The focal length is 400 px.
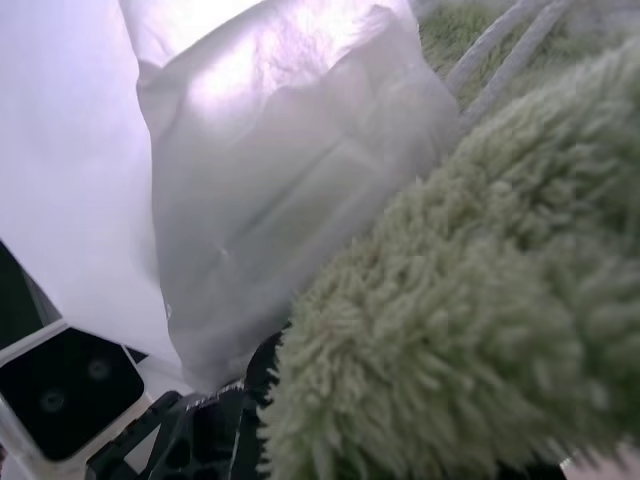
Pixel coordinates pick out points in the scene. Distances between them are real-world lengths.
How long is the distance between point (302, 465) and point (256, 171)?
0.276 ft

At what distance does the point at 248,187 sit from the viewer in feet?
0.397

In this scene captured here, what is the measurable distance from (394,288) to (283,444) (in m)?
0.033

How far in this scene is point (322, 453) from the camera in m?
0.063

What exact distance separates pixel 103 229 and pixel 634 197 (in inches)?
6.33

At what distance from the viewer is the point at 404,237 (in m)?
0.075

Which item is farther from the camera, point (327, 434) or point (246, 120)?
point (246, 120)

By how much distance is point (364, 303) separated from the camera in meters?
0.071

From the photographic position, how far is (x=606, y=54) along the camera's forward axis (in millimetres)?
63

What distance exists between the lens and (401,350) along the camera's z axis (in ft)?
0.206

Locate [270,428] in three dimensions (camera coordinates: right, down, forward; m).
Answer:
(-0.008, 0.034, 0.071)

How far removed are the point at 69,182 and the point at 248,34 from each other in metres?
0.091

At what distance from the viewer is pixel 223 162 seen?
0.124 meters

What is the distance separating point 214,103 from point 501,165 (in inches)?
3.76

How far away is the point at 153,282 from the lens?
0.466 ft

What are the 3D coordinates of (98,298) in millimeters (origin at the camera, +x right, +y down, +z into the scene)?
(-90, 25, 164)

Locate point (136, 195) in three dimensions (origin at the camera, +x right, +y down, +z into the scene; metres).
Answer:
(-0.064, -0.016, 0.141)

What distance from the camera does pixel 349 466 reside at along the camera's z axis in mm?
62

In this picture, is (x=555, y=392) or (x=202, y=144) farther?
(x=202, y=144)

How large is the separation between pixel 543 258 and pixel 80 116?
0.524 ft

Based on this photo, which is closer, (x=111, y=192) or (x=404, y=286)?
(x=404, y=286)
